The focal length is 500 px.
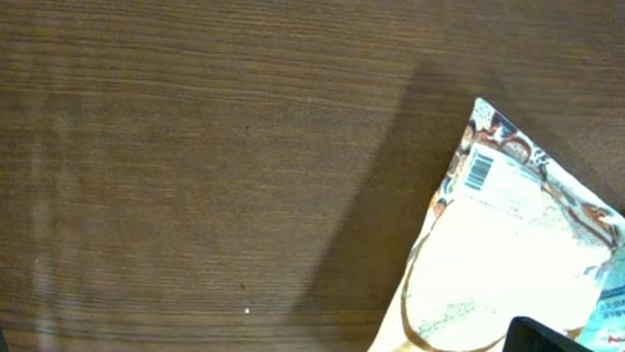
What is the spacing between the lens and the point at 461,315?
332 millimetres

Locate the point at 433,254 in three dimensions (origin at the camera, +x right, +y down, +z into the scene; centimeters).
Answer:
(7.6, 5.0, 32.8)

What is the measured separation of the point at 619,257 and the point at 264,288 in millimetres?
238

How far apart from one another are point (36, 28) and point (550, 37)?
0.352m

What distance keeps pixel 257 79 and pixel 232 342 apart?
6.98 inches

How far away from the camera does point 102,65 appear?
0.313 m

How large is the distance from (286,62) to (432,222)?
14.2cm

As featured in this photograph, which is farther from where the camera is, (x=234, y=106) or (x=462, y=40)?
(x=462, y=40)

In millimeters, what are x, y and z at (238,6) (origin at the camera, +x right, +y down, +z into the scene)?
(-50, -113, 328)

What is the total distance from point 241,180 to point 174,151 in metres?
0.049

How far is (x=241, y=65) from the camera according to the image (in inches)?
12.98

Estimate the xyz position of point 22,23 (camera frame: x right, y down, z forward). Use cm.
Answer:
(-18.8, -9.9, 30.2)

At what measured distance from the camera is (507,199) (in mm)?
336

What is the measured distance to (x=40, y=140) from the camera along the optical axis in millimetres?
306

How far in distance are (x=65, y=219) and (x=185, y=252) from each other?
0.081 meters

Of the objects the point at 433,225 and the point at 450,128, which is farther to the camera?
the point at 450,128

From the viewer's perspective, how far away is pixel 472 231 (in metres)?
0.334

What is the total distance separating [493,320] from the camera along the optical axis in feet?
1.104

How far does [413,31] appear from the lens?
1.151ft

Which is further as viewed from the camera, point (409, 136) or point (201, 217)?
point (409, 136)

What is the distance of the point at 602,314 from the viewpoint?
1.125 feet
